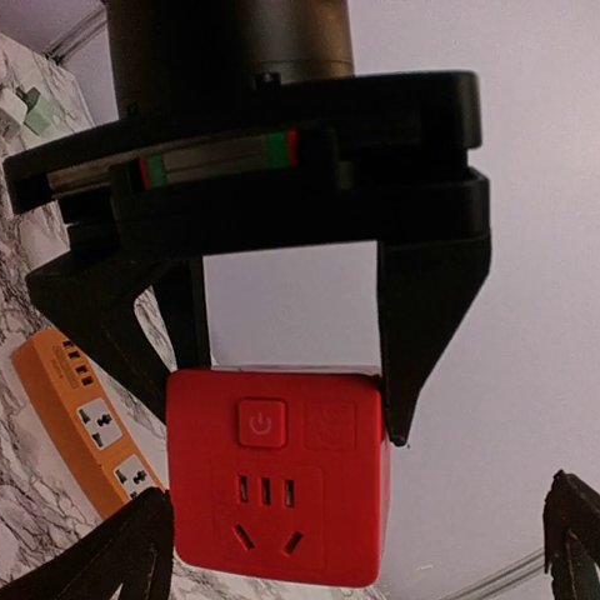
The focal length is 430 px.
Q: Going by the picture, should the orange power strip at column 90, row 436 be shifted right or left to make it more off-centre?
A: Left
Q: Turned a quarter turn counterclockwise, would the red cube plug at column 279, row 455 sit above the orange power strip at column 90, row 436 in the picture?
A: Yes
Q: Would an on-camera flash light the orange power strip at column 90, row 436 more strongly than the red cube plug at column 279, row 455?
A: No
